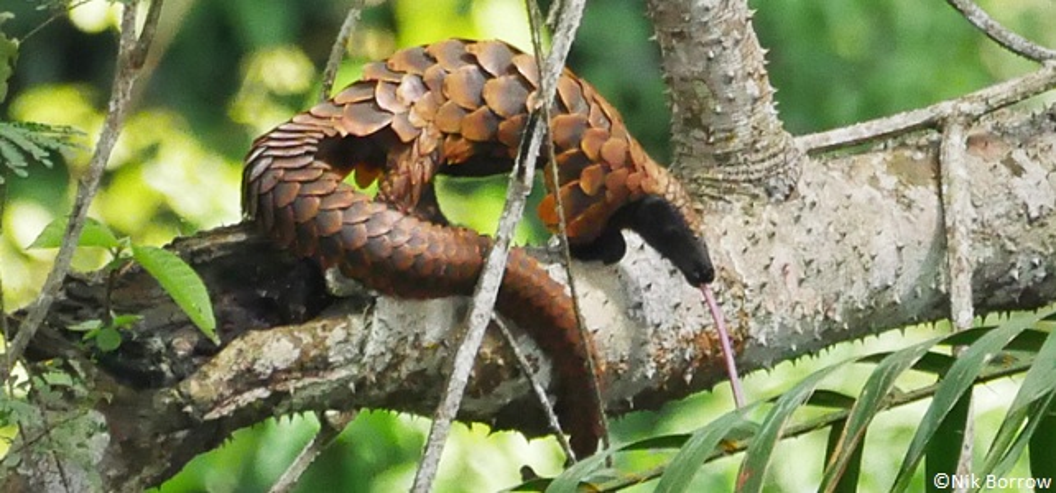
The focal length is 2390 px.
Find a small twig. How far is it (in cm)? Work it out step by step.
Position in the image: (956, 242)
Endpoints: (953, 117), (966, 472)
Apparent size = √((966 − 953)² + (472 − 117)²) = 355 px
Physical size ≈ 26.2 cm
Depth = focal length × physical size ÷ apparent size = 2390 × 26.2 ÷ 355 = 176.4 cm
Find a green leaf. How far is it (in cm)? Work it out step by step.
Position in the image: (180, 285)
Endpoints: (138, 245), (219, 342)
Apparent size = √((219 − 138)² + (342 − 245)²) = 126 px
Physical size ≈ 7.3 cm
Depth = focal length × physical size ÷ apparent size = 2390 × 7.3 ÷ 126 = 138.5 cm
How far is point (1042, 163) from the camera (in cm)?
180.9
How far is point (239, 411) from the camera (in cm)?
150.3
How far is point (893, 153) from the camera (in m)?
1.816
